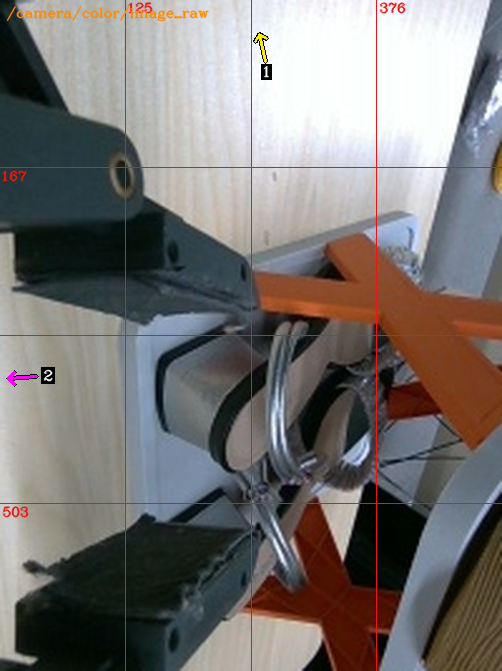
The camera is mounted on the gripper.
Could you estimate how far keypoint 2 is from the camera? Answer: around 0.223 m
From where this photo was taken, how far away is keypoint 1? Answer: around 0.251 m
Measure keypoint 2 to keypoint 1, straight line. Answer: around 0.185 m
